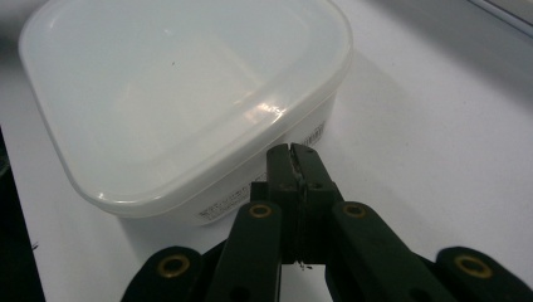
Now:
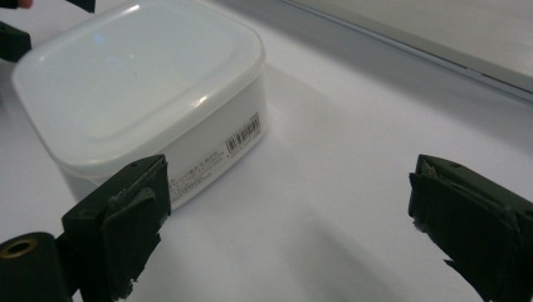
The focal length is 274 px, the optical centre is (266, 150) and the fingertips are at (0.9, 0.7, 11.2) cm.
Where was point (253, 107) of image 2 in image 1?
[321, 118]
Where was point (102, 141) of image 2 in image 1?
[137, 171]
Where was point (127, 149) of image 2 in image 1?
[172, 185]
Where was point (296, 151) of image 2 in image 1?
[358, 162]
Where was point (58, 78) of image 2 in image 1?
[75, 57]
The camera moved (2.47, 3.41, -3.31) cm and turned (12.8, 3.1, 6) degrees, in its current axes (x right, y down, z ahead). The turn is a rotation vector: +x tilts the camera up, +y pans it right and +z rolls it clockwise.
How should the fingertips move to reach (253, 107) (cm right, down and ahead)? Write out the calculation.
In image 1: (321, 118)
Lens distortion: small
Without the rotation = (321, 118) rotated by (-12.8, -3.1, -6) degrees = (305, 175)
Parallax in y = 175 − 107 = 68 px
Pixels from centre = 175 − 150 = 25 px
Depth = (focal length × move down − pixels from centre × move ahead) ÷ parallax = (274 × 3.41 − 25 × (-3.31)) ÷ 68 = (934.34 − (-82.75)) ÷ 68 = 1017.09 ÷ 68 = 15.0 cm
Right of the camera = (x − centre x) × depth ÷ focal length = (253 − 266) × 15.0 ÷ 274 = -0.7 cm
Down from the camera = (y − centre y) × depth ÷ focal length = (107 − 150) × 15.0 ÷ 274 = -2.4 cm
Offset = (right, down, depth) − fingertips = (-0.7, -2.4, 15.0) − (0.9, 0.7, 11.2) = (-1.6, -3.1, 3.8) cm
Between the fingers? no
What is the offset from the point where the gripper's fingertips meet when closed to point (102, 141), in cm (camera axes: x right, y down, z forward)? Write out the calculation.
In image 1: (137, 171)
Lens distortion: small
Without the rotation = (137, 171) rotated by (-12.8, -3.1, -6) degrees = (118, 252)
Parallax in y = 252 − 141 = 111 px
Pixels from centre = 252 − 150 = 102 px
Depth = (focal length × move down − pixels from centre × move ahead) ÷ parallax = (274 × 3.41 − 102 × (-3.31)) ÷ 111 = (934.34 − (-337.62)) ÷ 111 = 1271.96 ÷ 111 = 11.5 cm
Right of the camera = (x − centre x) × depth ÷ focal length = (102 − 266) × 11.5 ÷ 274 = -6.9 cm
Down from the camera = (y − centre y) × depth ÷ focal length = (141 − 150) × 11.5 ÷ 274 = -0.4 cm
Offset = (right, down, depth) − fingertips = (-6.9, -0.4, 11.5) − (0.9, 0.7, 11.2) = (-7.8, -1.1, 0.3) cm
Between the fingers? no
